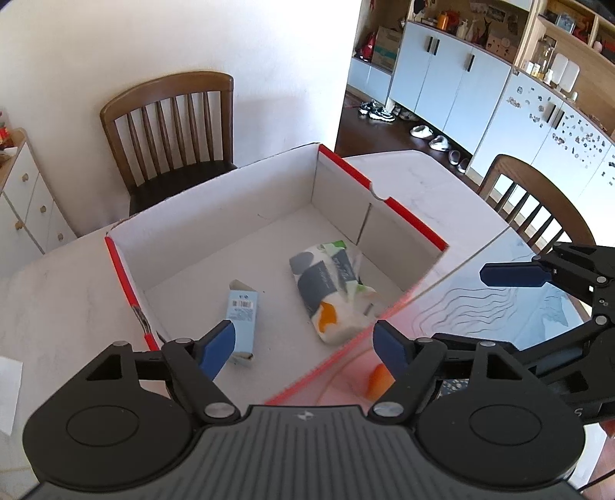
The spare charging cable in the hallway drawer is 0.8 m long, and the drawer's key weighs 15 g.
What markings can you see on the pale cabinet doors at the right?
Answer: small dark spots
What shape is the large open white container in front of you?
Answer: rectangular
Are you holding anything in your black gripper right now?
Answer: No, your gripper doesn't appear to be holding anything.
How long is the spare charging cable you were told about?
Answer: The spare charging cable is 0.8 m long.
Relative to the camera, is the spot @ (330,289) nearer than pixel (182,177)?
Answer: Yes
